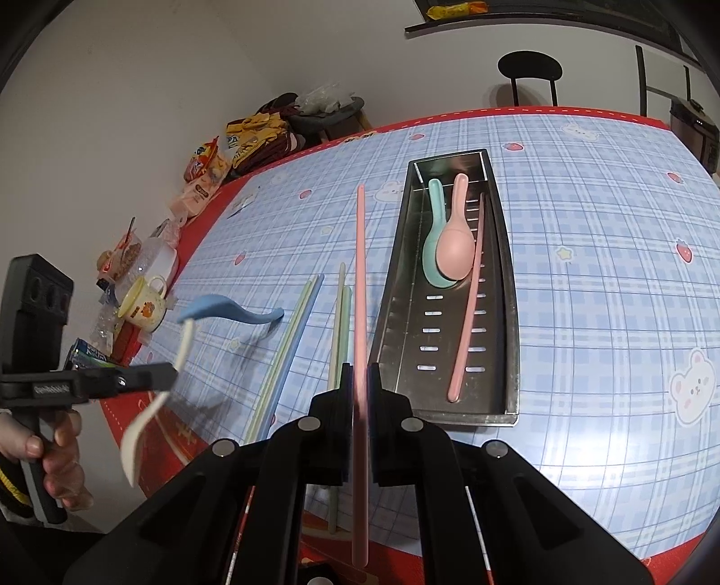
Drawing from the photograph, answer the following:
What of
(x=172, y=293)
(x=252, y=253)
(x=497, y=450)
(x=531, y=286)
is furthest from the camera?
(x=172, y=293)

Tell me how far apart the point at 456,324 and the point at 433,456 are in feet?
0.53

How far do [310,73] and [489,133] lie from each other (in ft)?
3.68

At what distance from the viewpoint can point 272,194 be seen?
1.779 feet

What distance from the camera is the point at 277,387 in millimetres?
253

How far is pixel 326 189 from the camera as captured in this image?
17.28 inches

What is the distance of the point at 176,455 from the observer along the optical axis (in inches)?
10.15

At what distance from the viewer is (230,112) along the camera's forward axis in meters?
0.93

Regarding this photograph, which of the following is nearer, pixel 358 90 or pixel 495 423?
pixel 495 423

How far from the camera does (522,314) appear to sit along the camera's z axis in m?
0.19

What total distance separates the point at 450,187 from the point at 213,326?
372 mm

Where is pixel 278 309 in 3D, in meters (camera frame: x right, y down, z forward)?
(-0.093, 0.012, 0.313)

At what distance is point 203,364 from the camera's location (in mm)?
328

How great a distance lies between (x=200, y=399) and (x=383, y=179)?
0.40m

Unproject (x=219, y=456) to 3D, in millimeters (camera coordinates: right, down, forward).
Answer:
(-38, 43, 61)

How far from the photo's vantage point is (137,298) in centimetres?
41.3

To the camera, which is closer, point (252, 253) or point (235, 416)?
point (235, 416)

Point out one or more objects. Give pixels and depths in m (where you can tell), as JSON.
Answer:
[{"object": "steel tray", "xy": [504, 342]}, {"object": "yellow mug", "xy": [144, 304], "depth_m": 0.427}, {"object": "pink chopstick", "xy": [360, 293], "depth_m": 0.153}, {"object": "pink spoon", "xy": [456, 243], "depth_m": 0.226}, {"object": "teal spoon", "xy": [433, 234], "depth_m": 0.251}, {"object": "blue checked cloth", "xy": [608, 270]}]
